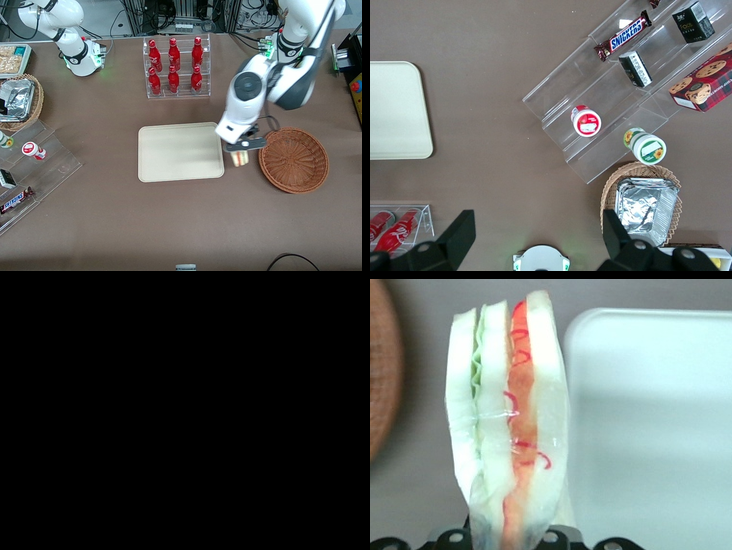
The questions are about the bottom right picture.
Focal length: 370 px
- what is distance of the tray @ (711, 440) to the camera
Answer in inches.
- 15 inches.
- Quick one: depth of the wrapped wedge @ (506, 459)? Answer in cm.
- 14 centimeters.
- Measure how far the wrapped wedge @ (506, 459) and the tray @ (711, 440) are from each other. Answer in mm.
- 289 millimeters.
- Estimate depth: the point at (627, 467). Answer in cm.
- 38 centimeters.
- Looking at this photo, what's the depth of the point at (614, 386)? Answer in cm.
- 36 centimeters.
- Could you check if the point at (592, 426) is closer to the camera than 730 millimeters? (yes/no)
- Yes.
